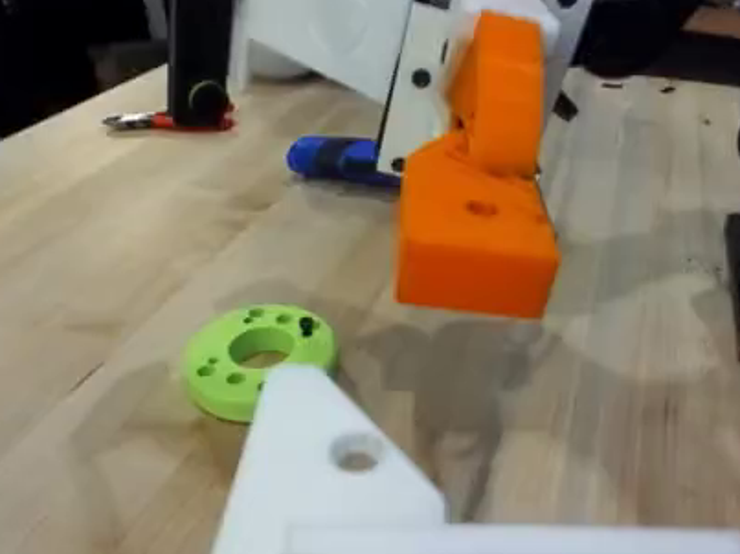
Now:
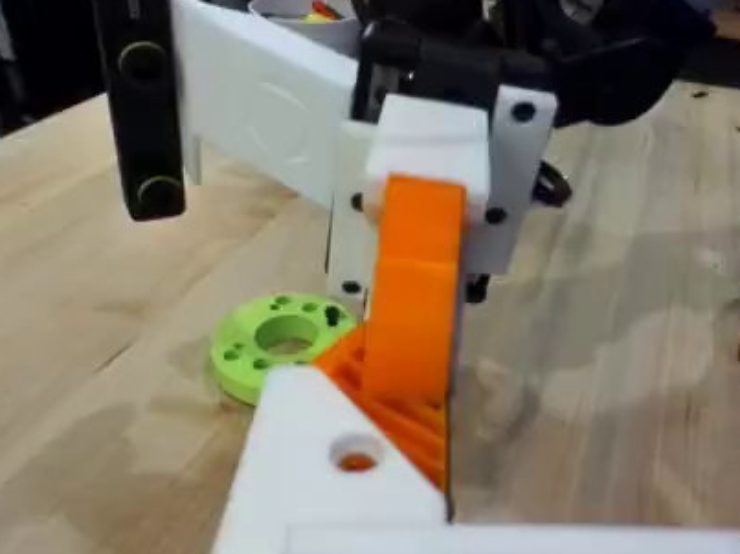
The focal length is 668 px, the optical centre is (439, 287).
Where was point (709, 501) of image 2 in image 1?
[690, 495]
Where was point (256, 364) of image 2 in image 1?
[230, 379]
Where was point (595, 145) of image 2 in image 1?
[567, 142]
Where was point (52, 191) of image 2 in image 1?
[18, 211]
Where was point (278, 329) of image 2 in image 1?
[252, 342]
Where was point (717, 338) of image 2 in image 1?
[692, 330]
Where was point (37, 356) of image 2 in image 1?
[6, 380]
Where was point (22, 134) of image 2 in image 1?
out of view
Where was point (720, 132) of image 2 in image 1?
[689, 126]
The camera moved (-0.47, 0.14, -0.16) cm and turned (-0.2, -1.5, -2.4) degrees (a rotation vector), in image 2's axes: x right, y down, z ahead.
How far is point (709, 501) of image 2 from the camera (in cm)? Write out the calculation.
Match in image 1: (690, 495)
Lens distortion: small
Corrected for the turn = (690, 495) rotated by (0.2, 1.5, 2.4) degrees = (701, 505)
Parallax in x = 701 - 709 = -8 px, too small to triangulate
Estimated depth ≈ 34.5 cm
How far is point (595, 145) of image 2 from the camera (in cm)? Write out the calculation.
Match in image 1: (567, 142)
Lens distortion: small
Corrected for the turn = (567, 142) rotated by (0.2, 1.5, 2.4) degrees = (591, 145)
Parallax in x = 591 - 595 = -4 px, too small to triangulate
Estimated depth ≈ 71.5 cm
